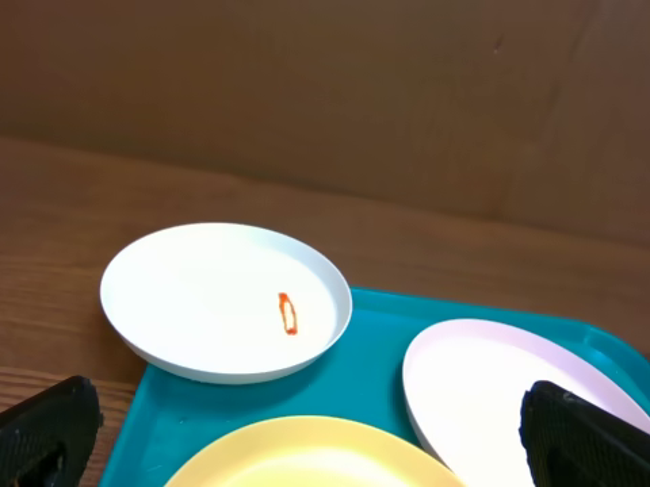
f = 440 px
**does the surface at (301, 165) sit closer to the lens than the surface at (297, 299) does
Reply YES or NO.**
NO.

**Give the depth of the yellow-green plate at (309, 459) relative to the camera. Give it in millimeters. Just the number.**
252

**What's the camera depth reading for the surface at (559, 66), in millimeters? Just the number.**
556

